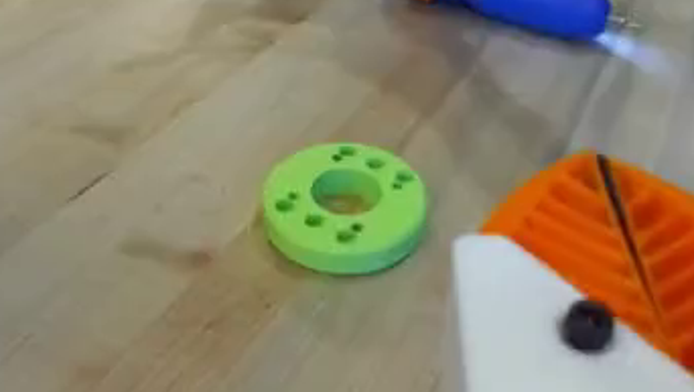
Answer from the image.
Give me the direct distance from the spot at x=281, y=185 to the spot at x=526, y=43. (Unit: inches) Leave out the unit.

10.7

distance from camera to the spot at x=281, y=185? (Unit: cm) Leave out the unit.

40.3

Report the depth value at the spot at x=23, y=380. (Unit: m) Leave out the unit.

0.331

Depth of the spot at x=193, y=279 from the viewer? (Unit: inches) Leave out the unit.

14.8

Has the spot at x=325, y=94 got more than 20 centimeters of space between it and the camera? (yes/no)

yes

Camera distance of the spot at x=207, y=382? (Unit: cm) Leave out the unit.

33.3

